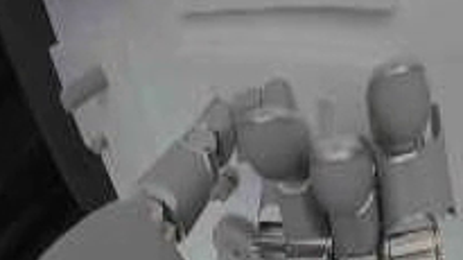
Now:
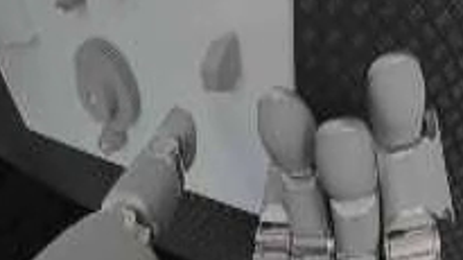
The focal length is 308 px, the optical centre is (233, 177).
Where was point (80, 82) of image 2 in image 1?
[221, 252]
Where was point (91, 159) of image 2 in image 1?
out of view
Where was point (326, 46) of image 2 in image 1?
out of view
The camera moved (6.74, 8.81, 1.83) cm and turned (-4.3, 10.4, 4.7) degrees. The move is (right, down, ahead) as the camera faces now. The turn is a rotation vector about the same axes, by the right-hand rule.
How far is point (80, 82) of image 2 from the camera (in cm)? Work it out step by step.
In image 1: (221, 252)
Lens distortion: too large to triangulate
Estimated depth ~ 21.1 cm
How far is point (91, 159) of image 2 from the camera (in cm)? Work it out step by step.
In image 1: out of view, so can't triangulate
Estimated depth ~ 33.5 cm
